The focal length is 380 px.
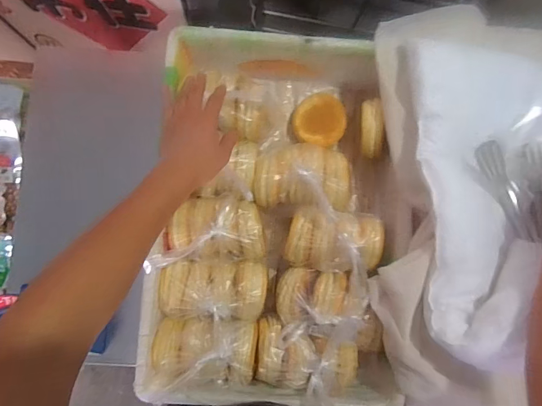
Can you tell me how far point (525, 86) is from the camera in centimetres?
62.2

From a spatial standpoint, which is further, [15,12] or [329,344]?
[15,12]

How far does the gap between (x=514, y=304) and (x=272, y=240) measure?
0.381 meters

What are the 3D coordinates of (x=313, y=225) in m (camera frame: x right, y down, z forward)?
(0.070, 0.037, 0.623)

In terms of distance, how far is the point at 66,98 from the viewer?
119.8cm

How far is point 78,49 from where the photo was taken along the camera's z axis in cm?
110.8

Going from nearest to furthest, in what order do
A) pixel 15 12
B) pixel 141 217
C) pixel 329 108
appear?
1. pixel 141 217
2. pixel 329 108
3. pixel 15 12

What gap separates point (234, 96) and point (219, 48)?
0.083m

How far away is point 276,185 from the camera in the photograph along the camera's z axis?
0.619 meters

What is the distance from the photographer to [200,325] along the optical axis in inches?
23.45

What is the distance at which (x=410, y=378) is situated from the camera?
539 mm

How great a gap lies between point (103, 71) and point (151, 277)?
879mm

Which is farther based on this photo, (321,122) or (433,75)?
(321,122)

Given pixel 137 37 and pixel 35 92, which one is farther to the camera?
pixel 35 92

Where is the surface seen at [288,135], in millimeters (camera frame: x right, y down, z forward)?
(34, -130, 730)

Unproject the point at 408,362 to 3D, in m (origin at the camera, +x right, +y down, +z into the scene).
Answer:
(0.193, 0.224, 0.530)

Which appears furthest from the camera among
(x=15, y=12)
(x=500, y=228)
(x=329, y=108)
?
(x=15, y=12)

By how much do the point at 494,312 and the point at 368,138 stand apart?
32.2 cm

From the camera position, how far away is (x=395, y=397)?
0.577m

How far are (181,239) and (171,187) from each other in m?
0.146

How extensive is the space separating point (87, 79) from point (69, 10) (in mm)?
335

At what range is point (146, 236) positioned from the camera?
450mm

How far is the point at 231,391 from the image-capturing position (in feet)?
1.900
